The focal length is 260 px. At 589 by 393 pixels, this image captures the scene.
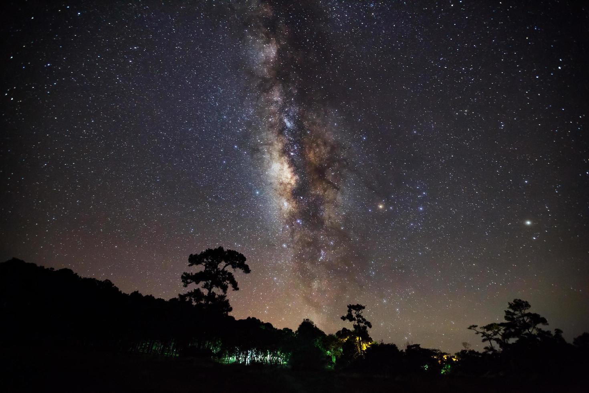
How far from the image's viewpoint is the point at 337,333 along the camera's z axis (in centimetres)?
4488

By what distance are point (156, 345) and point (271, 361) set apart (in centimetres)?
2740

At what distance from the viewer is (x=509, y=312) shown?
34625 millimetres

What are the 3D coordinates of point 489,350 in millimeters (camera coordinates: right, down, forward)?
(30064, 23712, 39562)

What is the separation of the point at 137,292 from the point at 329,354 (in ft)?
131

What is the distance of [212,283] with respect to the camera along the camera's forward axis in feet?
89.7

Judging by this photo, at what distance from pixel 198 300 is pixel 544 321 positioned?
139ft

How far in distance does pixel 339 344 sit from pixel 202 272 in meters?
34.7

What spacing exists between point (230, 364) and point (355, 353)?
1057 inches

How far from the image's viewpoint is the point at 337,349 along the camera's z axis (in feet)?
167

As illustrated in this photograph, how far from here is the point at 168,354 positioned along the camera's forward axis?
31359 millimetres

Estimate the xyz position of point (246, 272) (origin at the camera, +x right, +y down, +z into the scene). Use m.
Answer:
(-5.37, 8.48, 28.84)

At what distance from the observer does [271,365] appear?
34.7 metres

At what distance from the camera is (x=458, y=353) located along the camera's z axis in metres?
42.2

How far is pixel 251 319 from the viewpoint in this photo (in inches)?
2505

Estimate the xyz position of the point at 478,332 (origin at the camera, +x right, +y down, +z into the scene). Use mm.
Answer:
(29860, 22062, 41688)

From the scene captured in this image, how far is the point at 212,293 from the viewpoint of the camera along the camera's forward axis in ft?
88.8
